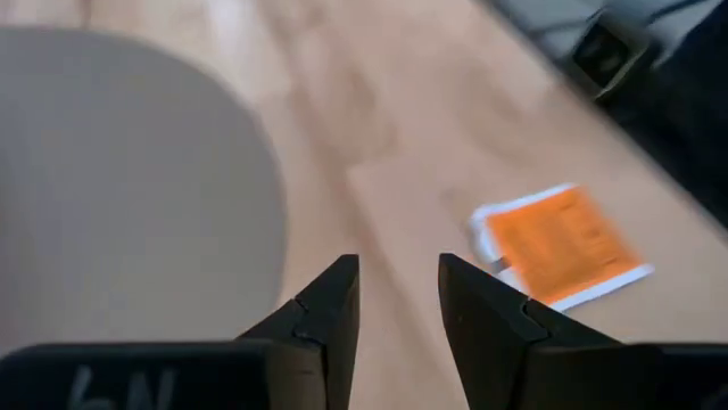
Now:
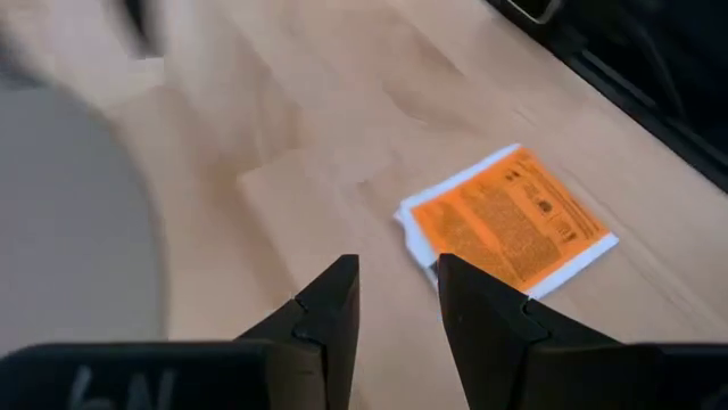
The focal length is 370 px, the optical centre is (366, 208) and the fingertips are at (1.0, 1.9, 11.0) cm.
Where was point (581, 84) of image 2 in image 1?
[631, 145]
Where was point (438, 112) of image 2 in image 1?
[510, 147]
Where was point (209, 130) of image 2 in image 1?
[325, 129]
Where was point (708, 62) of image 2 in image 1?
out of view
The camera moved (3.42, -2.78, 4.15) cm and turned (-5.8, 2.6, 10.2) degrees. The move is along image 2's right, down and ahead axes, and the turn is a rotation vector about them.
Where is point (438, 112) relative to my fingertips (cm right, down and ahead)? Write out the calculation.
Match in image 1: (510, 147)
Lens distortion: small
Without the rotation = (510, 147) rotated by (5.8, -2.6, -10.2) degrees = (478, 86)
Disparity in x = 478 − 438 = 40 px
Pixels from centre = 478 − 366 = 112 px
Depth = (focal length × move right − pixels from centre × move ahead) / disparity = (370 × 3.42 − 112 × 4.15) / 40 = (1265.4 − 464.8) / 40 = 800.6 / 40 = 20.0 cm
Right of the camera = (x − centre x) × depth / focal length = (438 − 366) × 20.0 / 370 = 3.9 cm
Down from the camera = (y − centre y) × depth / focal length = (112 − 208) × 20.0 / 370 = -5.2 cm
From the fingertips = (right, down, depth) − fingertips = (3.9, -5.2, 20.0) − (1.0, 1.9, 11.0) = (2.9, -7.1, 9.0) cm
Between the fingers? no
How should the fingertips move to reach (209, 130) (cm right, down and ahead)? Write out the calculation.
Match in image 1: (325, 129)
Lens distortion: small
Without the rotation = (325, 129) rotated by (5.8, -2.6, -10.2) degrees = (289, 99)
Disparity in x = 289 − 209 = 80 px
Pixels from centre = 289 − 366 = -77 px
Depth = (focal length × move right − pixels from centre × move ahead) / disparity = (370 × 3.42 − (-77) × 4.15) / 80 = (1265.4 − (-319.55)) / 80 = 1584.95 / 80 = 19.8 cm
Right of the camera = (x − centre x) × depth / focal length = (209 − 366) × 19.8 / 370 = -8.4 cm
Down from the camera = (y − centre y) × depth / focal length = (130 − 208) × 19.8 / 370 = -4.2 cm
From the fingertips = (right, down, depth) − fingertips = (-8.4, -4.2, 19.8) − (1.0, 1.9, 11.0) = (-9.4, -6.1, 8.8) cm
Between the fingers? no
